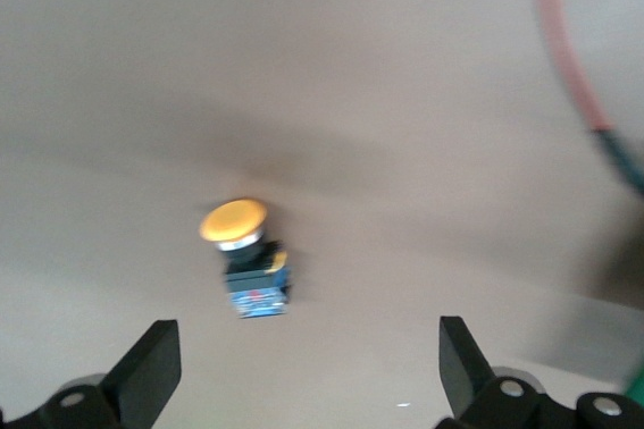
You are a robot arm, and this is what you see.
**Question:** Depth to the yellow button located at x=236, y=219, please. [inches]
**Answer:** It's roughly 11.0 inches from the lens.

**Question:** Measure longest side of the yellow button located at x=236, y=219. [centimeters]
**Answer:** Roughly 4.5 centimeters at its longest.

